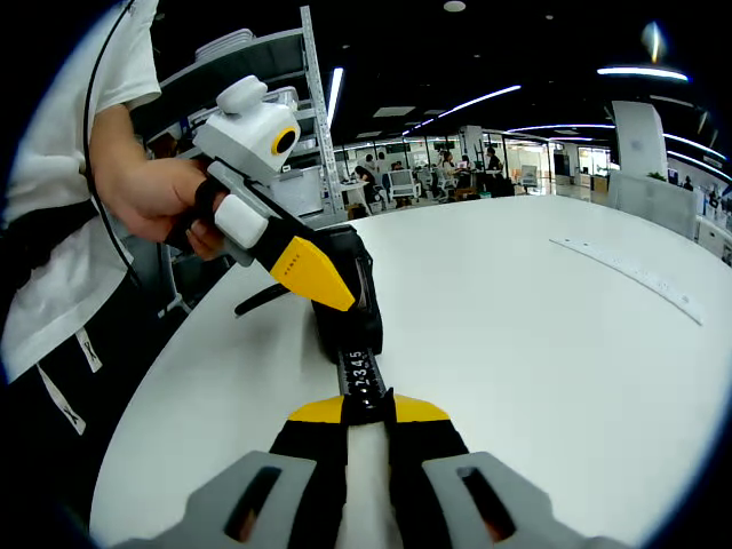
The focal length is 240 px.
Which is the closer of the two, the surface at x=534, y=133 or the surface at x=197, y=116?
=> the surface at x=197, y=116
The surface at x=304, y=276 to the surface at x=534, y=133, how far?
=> 721.9 centimetres
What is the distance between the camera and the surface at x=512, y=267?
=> 24.9 centimetres
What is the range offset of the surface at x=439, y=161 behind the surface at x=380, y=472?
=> 514.6 centimetres
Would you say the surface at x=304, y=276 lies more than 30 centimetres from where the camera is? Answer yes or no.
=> no
